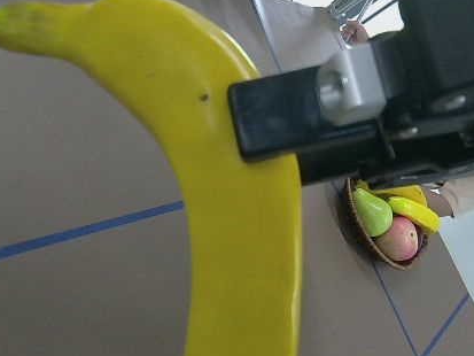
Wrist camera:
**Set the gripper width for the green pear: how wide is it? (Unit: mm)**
Side to side, the width of the green pear is about 55 millimeters.

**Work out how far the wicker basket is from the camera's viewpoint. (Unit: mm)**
From the lens, the wicker basket is about 965 millimeters away.

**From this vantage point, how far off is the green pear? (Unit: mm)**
The camera sees the green pear at a depth of 949 millimeters.

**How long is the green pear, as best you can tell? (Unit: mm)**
The longest side of the green pear is approximately 82 millimeters.

